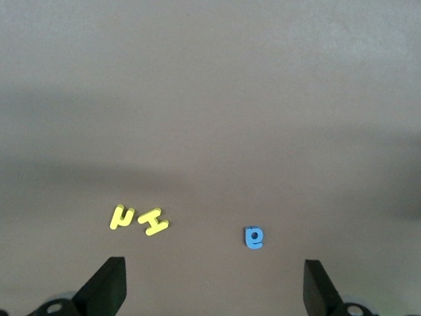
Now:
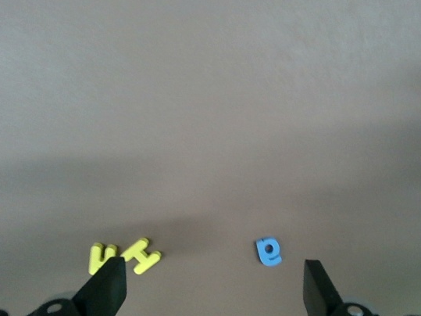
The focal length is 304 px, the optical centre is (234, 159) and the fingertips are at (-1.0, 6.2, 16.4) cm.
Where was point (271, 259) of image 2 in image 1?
[254, 243]
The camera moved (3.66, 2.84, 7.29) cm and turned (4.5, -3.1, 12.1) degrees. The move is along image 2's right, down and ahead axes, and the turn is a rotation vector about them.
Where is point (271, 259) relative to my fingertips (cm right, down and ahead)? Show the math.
In image 1: (254, 243)
Lens distortion: small
Corrected for the turn = (254, 243) rotated by (-4.5, 3.1, -12.1) degrees = (292, 262)
Shift in x = 292 - 271 = 21 px
Pixels from centre = 292 - 234 = 58 px
Depth = (focal length · move right - pixels from centre · move ahead) / shift = (304 · 3.66 - 58 · 7.29) / 21 = (1112.64 - 422.82) / 21 = 689.82 / 21 = 32.8 cm
Right of the camera = (x - centre x) · depth / focal length = (271 - 234) · 32.8 / 304 = 4.0 cm
Down from the camera = (y - centre y) · depth / focal length = (259 - 159) · 32.8 / 304 = 10.8 cm
From the fingertips = (right, down, depth) - fingertips = (4.0, 10.8, 32.8) - (-1.0, 6.2, 16.4) = (5.0, 4.6, 16.4) cm
If I closed now, would that point be between the fingertips? no
